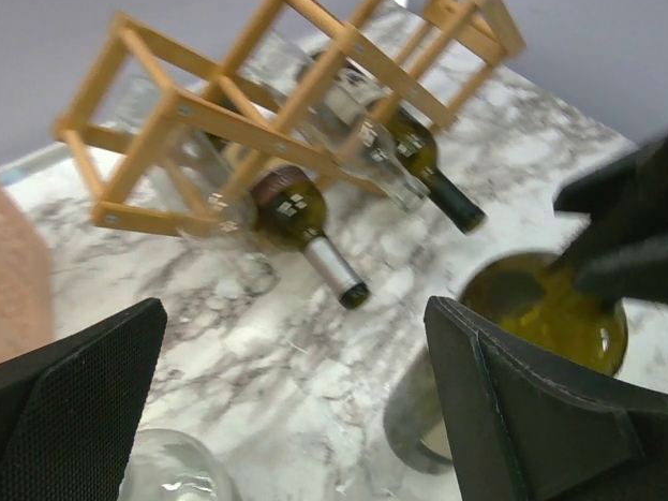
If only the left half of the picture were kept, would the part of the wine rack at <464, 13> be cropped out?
yes

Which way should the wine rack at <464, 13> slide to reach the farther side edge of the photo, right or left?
left

